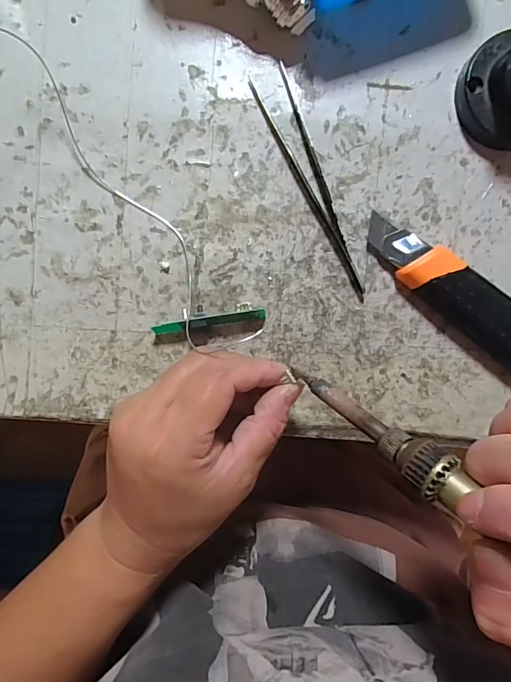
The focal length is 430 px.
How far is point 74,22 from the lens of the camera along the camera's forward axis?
0.773 ft

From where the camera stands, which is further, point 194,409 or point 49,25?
point 49,25

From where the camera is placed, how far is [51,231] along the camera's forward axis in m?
0.242

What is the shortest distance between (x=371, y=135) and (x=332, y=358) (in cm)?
12.5

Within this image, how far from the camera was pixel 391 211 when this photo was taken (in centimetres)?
24.4

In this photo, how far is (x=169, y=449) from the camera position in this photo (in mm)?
183

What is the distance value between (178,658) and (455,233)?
0.252m

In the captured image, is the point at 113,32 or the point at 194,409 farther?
the point at 113,32

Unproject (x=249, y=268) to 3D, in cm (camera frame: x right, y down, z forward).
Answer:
(-0.4, -4.0, 24.4)

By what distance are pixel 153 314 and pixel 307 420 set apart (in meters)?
0.107

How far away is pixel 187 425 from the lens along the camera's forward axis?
0.611 ft

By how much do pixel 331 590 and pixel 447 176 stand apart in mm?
245

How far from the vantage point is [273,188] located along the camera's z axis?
9.52 inches

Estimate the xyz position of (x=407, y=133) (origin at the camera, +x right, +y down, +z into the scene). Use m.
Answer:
(0.084, -0.115, 0.240)

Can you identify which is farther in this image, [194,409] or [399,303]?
[399,303]

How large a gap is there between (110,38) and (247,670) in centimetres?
31.6

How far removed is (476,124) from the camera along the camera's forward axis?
233 mm

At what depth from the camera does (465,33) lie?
0.782 ft

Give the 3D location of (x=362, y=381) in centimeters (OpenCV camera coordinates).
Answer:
(6.1, 2.3, 24.9)

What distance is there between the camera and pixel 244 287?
0.800 feet

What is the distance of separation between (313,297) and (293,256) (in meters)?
0.025
